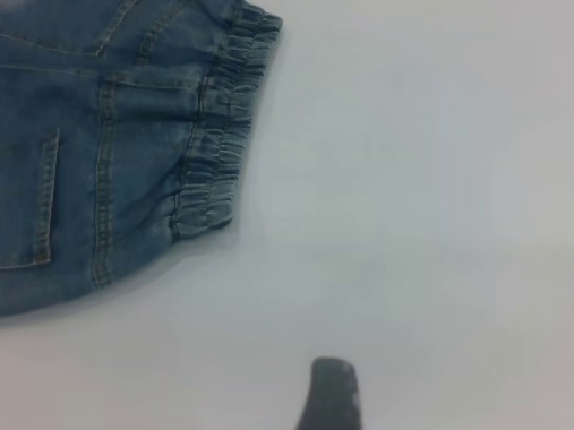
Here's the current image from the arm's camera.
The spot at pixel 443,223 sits 47.6 cm from the camera.
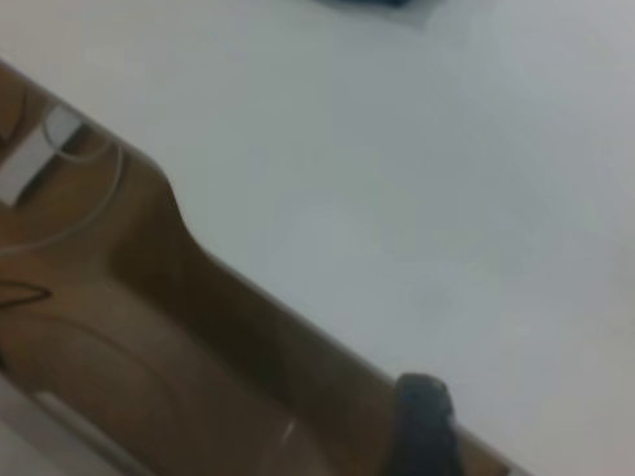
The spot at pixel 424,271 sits 40.7 cm from the camera.
